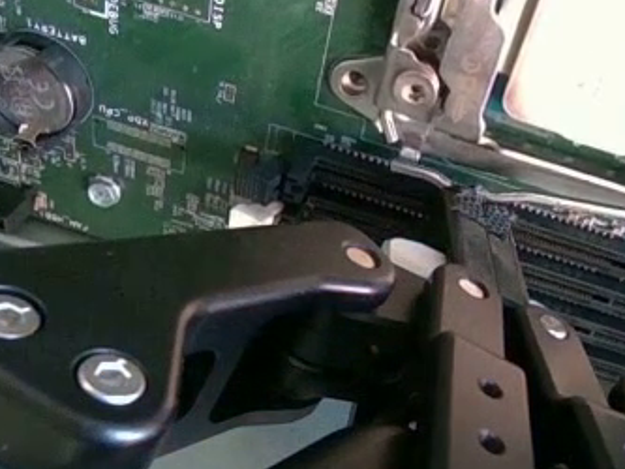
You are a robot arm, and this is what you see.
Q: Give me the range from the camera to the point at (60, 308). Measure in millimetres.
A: Looks like 81 millimetres.
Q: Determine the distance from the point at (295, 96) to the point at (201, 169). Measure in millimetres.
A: Around 31 millimetres.
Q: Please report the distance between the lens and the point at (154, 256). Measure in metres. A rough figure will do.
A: Looks like 0.10 metres.
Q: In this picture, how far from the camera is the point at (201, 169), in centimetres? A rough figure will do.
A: I'd say 17 centimetres.
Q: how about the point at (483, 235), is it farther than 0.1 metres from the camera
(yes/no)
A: Yes.
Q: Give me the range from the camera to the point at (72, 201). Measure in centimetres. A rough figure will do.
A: 19 centimetres.
